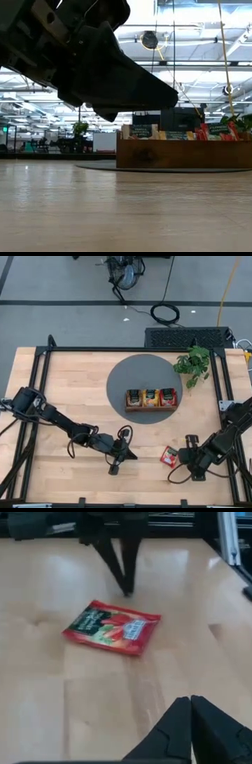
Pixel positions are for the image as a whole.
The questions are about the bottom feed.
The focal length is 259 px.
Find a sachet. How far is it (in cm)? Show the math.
Location: (112, 628)
Opposite edges: (74, 619), (150, 636)
Apparent size = sqrt((150 - 74)**2 + (636 - 619)**2) = 78 px
Real size ~ 7.8 cm
Depth = focal length * real size / apparent size = 259 * 7.8 / 78 = 25.9 cm
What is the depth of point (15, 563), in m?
0.330
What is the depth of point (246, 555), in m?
0.507
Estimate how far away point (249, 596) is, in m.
0.316
